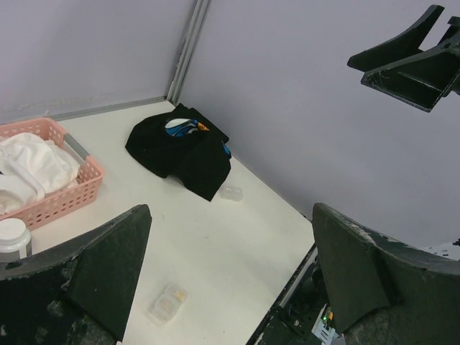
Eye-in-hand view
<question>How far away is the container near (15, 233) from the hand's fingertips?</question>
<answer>Around 42.1 cm.</answer>
